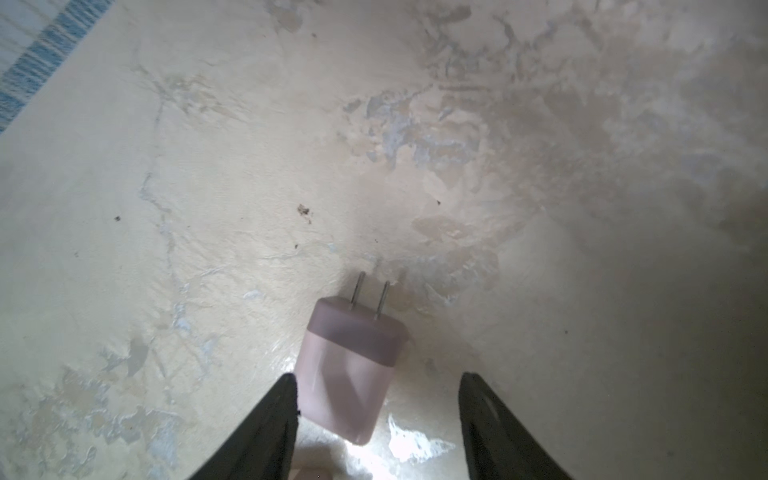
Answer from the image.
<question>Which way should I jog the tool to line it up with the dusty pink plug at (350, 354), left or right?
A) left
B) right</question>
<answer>A</answer>
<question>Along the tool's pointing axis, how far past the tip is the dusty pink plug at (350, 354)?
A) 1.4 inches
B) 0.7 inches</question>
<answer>B</answer>
